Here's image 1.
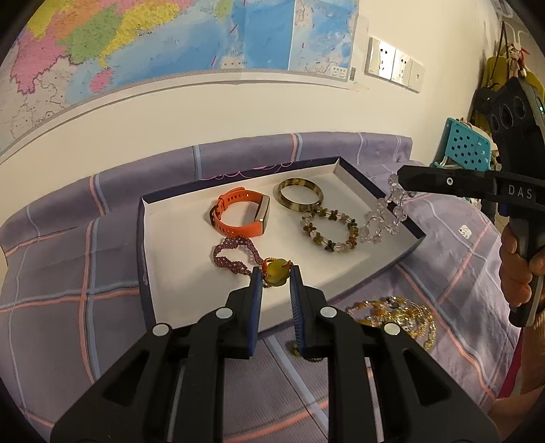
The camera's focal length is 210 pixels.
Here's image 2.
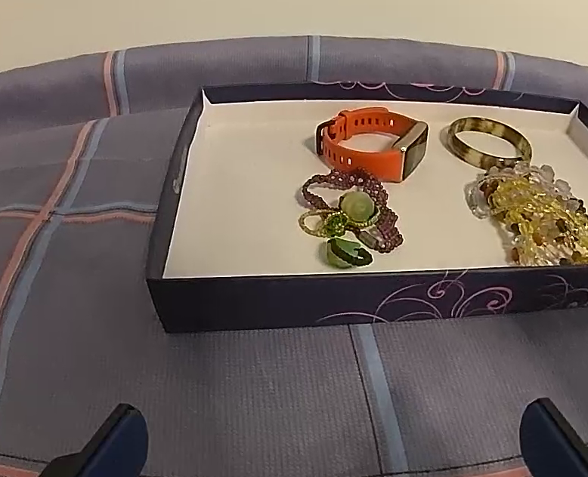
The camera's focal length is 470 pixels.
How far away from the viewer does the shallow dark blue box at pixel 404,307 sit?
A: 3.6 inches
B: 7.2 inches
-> B: 7.2 inches
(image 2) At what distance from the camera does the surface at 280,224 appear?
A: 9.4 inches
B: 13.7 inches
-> A: 9.4 inches
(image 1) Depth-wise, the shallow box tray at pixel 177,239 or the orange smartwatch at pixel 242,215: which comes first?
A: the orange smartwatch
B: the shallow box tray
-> B: the shallow box tray
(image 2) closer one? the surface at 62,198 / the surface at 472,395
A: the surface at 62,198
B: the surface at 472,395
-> B: the surface at 472,395
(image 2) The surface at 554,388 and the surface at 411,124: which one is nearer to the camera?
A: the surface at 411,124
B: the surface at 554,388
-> B: the surface at 554,388
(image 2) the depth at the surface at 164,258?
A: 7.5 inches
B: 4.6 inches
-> A: 7.5 inches
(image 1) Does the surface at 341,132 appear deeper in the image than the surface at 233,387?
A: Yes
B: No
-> A: Yes
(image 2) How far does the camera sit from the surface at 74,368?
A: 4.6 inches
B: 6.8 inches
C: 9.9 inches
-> B: 6.8 inches
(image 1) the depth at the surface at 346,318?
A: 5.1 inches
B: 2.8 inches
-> B: 2.8 inches
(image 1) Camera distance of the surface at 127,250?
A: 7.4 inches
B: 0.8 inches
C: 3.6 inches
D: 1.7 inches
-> A: 7.4 inches
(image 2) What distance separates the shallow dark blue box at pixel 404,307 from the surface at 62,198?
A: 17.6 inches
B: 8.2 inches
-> B: 8.2 inches
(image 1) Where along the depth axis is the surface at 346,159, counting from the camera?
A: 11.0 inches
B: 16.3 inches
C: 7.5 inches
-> B: 16.3 inches
